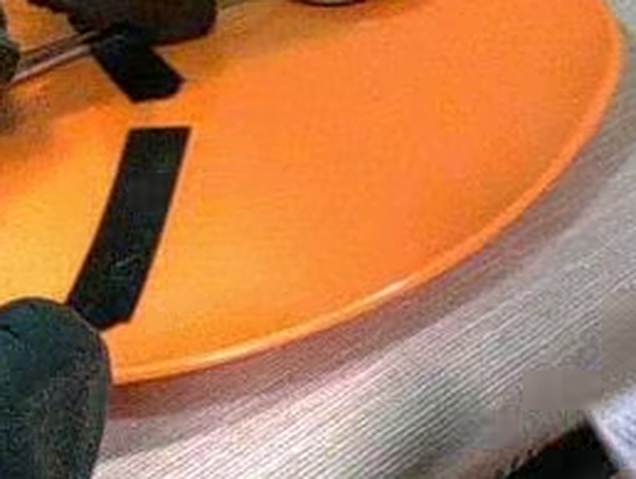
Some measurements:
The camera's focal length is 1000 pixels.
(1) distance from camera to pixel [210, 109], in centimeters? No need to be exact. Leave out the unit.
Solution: 29
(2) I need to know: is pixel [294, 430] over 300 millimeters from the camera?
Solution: no
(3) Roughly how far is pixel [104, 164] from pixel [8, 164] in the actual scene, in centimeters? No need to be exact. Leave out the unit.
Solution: 3
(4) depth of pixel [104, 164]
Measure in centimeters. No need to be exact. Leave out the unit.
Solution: 27
